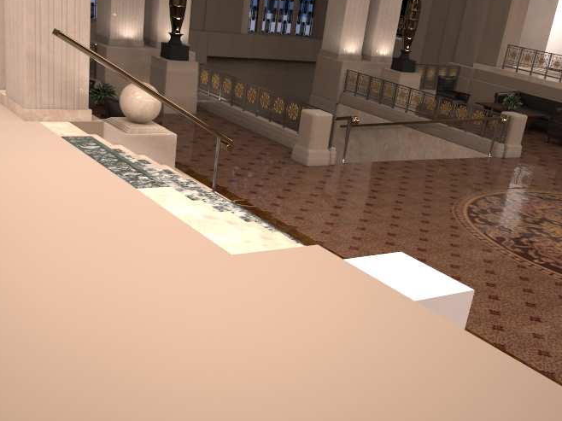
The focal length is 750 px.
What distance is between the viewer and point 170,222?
5750mm

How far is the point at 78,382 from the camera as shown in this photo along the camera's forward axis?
11.2 feet

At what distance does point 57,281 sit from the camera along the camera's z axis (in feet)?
14.7

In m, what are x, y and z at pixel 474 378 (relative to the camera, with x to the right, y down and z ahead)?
(1.04, 0.90, 3.96)

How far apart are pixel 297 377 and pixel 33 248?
2.15 metres

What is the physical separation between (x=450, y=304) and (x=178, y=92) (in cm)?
1012

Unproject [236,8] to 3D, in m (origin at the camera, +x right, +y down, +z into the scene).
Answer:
(-1.38, -6.16, 24.37)

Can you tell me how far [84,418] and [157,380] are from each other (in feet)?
1.52

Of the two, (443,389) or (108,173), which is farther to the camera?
(108,173)

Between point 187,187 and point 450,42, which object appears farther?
point 450,42

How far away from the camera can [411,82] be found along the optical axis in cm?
1808

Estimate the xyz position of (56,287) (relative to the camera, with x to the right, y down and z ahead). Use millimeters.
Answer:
(-1311, 449, 4384)

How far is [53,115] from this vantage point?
843cm

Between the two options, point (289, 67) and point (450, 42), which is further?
point (289, 67)

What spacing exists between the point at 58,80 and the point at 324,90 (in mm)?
11323

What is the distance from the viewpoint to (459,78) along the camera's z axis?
2139 cm

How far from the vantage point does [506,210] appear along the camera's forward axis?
443 inches

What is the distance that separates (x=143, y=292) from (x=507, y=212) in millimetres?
7900

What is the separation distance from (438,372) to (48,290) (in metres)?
2.26

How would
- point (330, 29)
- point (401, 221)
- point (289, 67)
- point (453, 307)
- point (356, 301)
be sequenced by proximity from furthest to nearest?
point (289, 67)
point (330, 29)
point (401, 221)
point (453, 307)
point (356, 301)

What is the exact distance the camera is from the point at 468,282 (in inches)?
321

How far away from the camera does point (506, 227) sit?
34.1 feet

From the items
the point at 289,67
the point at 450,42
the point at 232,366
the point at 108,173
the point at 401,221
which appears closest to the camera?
the point at 232,366
